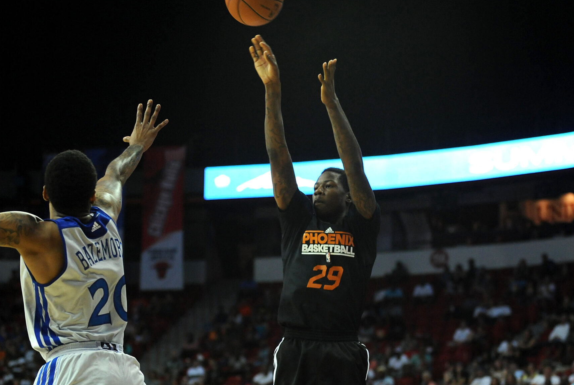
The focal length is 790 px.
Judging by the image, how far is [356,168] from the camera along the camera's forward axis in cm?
414

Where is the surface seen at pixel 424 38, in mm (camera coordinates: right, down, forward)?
(3871, -4306, 22421)

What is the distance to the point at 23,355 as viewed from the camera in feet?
71.6

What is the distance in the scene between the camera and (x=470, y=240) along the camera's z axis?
2468cm

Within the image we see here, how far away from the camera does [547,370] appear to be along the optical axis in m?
14.7

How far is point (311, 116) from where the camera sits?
25.4 m

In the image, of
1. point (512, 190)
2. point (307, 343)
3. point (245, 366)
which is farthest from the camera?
point (512, 190)

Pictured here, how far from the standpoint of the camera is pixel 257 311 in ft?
78.9

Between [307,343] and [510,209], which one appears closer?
[307,343]

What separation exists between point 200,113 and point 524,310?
1252cm

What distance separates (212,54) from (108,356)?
2106 cm

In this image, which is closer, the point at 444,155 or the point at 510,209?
the point at 444,155

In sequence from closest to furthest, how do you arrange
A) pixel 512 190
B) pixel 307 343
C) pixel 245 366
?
1. pixel 307 343
2. pixel 245 366
3. pixel 512 190

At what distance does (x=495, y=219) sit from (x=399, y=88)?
520 centimetres

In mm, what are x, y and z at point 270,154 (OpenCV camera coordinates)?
(-89, -204, 4215)

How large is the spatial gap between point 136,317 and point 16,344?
13.2ft

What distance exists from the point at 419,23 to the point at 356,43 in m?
1.81

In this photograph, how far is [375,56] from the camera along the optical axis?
2301 centimetres

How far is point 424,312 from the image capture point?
2180cm

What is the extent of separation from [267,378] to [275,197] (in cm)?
1580

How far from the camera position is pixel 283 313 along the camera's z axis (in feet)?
13.5

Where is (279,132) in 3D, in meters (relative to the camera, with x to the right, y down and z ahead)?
(-0.04, -0.32, 4.22)

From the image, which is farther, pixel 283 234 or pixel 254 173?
pixel 254 173
